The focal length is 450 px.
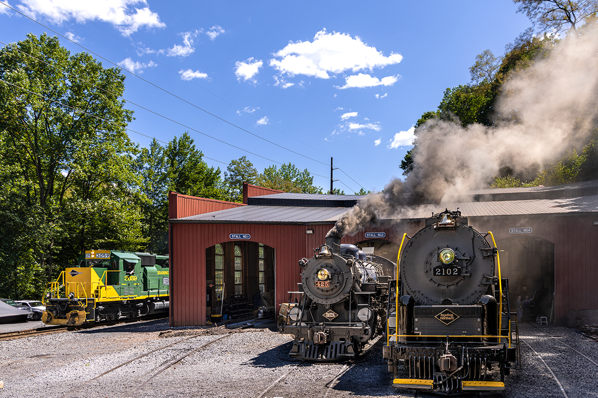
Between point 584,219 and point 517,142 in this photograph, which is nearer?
point 584,219

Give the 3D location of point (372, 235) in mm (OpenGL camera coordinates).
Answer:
(3278, -1616, -20019)

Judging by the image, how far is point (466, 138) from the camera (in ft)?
57.9

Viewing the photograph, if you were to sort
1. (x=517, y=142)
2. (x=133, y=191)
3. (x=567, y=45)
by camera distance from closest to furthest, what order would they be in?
1. (x=517, y=142)
2. (x=567, y=45)
3. (x=133, y=191)

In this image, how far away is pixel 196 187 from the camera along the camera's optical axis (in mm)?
47320

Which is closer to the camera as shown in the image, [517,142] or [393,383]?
[393,383]

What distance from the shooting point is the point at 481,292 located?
9626 mm

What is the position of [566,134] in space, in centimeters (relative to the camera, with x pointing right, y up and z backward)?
(2058, 496, -3384)

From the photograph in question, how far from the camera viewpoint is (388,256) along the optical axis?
24945 mm

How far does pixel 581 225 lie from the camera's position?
17.8 meters

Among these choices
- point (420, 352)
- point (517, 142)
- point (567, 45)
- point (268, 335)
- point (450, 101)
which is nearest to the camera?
point (420, 352)

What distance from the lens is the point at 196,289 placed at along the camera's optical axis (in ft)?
68.5

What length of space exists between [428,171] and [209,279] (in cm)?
1187

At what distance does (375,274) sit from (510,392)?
6380 millimetres

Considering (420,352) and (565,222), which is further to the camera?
(565,222)

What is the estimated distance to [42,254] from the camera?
95.2 feet

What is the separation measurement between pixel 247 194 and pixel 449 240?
21209mm

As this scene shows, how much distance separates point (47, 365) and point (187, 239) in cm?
888

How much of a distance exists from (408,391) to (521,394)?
2.14 metres

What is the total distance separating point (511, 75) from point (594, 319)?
2655cm

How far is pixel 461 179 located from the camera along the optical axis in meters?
16.7

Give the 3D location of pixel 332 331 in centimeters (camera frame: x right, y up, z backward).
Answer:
(92, -353, -1223)

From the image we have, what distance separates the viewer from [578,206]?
18.8 m
